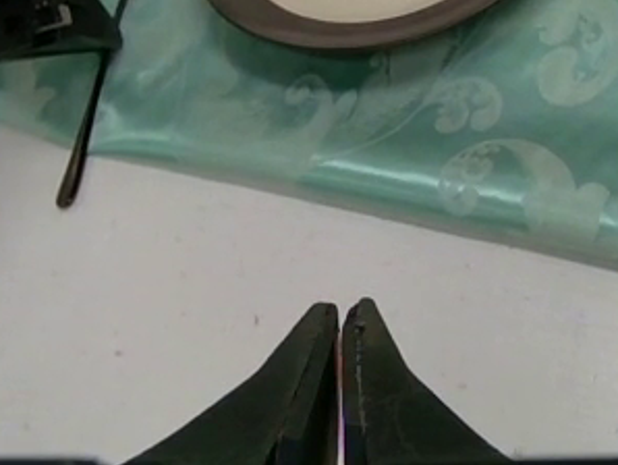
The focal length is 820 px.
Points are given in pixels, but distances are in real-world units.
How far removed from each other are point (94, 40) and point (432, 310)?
0.242 metres

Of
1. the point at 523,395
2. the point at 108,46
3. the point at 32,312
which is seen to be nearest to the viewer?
the point at 523,395

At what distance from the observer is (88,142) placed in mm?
468

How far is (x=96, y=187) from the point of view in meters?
0.455

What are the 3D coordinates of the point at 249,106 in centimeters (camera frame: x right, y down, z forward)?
(-3.0, -6.5, 43.0)

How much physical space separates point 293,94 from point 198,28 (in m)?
0.088

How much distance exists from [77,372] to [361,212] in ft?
0.522

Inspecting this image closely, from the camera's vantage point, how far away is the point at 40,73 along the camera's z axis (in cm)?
50.0

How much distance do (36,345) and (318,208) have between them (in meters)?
0.160

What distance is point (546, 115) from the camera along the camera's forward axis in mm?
366

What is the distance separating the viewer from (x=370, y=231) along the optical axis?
1.251 feet

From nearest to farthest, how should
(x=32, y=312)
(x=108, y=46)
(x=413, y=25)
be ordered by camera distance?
1. (x=413, y=25)
2. (x=32, y=312)
3. (x=108, y=46)

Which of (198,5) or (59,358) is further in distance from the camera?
(198,5)

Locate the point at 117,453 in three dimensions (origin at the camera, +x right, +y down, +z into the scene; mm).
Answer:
(-87, 101, 383)

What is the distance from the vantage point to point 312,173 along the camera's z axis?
394 mm

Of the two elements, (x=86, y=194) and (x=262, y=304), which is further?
(x=86, y=194)

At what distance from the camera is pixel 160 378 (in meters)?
0.391

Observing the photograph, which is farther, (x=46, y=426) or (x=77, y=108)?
(x=77, y=108)

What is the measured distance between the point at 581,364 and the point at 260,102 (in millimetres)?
209

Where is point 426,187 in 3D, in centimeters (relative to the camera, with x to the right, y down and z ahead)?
(5.3, -2.0, 36.6)

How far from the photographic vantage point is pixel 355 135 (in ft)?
1.298

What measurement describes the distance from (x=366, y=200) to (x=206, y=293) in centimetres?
8.9

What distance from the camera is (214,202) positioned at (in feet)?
1.382
